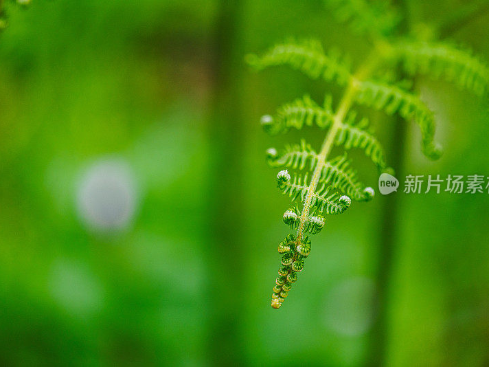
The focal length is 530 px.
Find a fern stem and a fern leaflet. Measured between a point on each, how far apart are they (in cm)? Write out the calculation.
Fern stem: at (333, 134), depth ≈ 14.3 cm
Fern leaflet: at (305, 60), depth ≈ 15.5 cm
Offset across the image ≈ 2.4 cm
Depth offset = 15.5 − 14.3 = 1.2 cm
Distance = √(offset across the image² + depth offset²) = √(2.4² + 1.2²) = 2.7 cm
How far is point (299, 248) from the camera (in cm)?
12.8
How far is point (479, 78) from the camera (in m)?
0.153
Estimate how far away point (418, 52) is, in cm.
15.5
